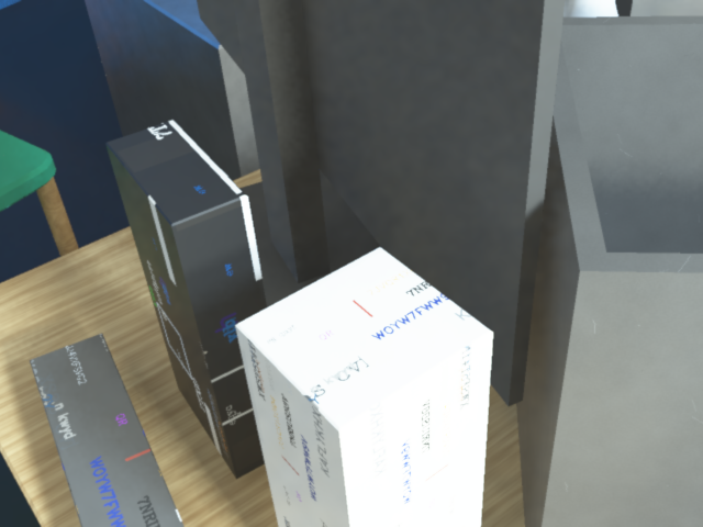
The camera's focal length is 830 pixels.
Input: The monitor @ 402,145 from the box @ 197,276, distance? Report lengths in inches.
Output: Close to 4.6 in.
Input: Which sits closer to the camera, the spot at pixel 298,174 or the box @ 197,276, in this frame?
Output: The box @ 197,276 is nearer the lens.
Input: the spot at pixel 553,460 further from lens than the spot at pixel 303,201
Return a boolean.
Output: false
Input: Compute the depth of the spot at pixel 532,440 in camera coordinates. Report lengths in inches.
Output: Maybe 16.4 in.
